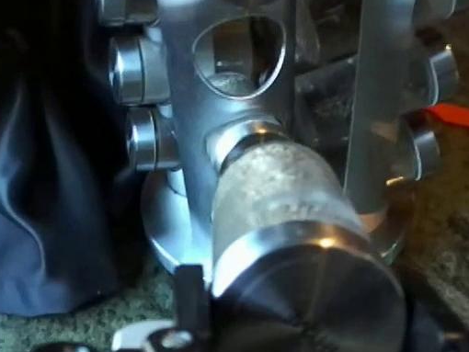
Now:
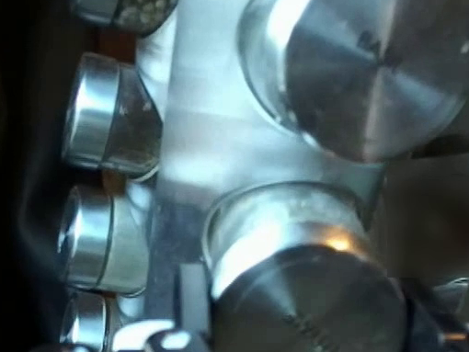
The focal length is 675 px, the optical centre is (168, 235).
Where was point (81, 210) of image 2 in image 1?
[119, 54]
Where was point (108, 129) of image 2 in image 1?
out of view
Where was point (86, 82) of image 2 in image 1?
out of view
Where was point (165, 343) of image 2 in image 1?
on the gripper
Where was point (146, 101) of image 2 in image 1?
out of view
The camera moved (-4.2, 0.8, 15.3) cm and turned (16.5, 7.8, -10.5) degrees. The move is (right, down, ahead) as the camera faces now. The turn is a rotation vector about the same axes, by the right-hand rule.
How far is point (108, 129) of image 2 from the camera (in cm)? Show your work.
In image 1: out of view, so can't triangulate
Depth by eye ≈ 24.0 cm
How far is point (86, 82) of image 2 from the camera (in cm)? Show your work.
In image 1: out of view, so can't triangulate
Depth by eye ≈ 23.7 cm
